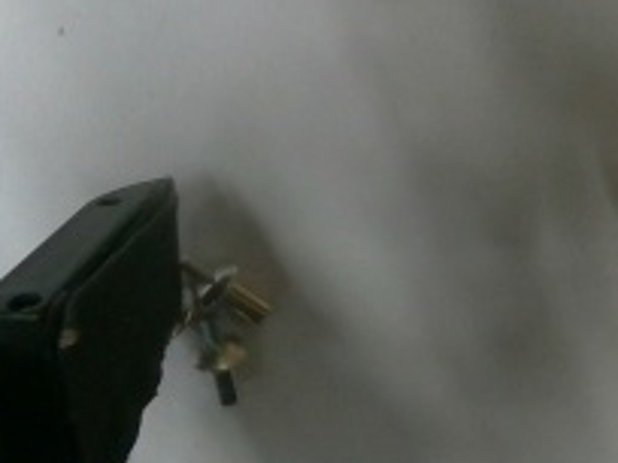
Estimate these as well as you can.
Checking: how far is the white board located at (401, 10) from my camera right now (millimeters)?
106

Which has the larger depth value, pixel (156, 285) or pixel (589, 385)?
pixel (589, 385)

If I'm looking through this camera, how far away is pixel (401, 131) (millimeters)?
111

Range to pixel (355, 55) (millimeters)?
107

